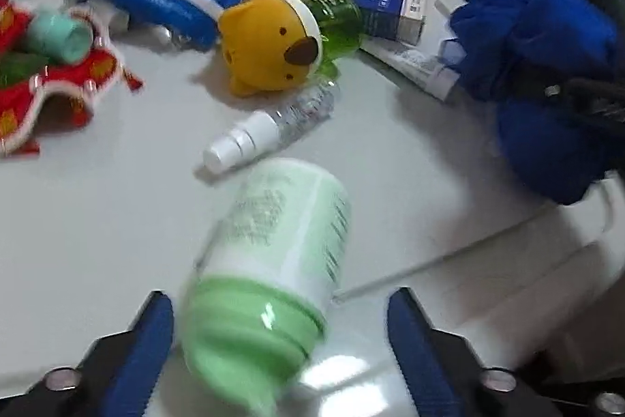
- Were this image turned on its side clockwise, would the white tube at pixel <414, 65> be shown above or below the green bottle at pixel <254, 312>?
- below
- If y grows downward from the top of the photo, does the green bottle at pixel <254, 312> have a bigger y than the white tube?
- yes
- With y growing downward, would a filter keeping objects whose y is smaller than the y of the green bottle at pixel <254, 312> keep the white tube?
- yes
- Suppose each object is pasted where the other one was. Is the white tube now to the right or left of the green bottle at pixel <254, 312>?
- left
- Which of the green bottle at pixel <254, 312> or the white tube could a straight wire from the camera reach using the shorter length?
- the green bottle
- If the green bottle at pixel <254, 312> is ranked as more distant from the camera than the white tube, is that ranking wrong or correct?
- wrong
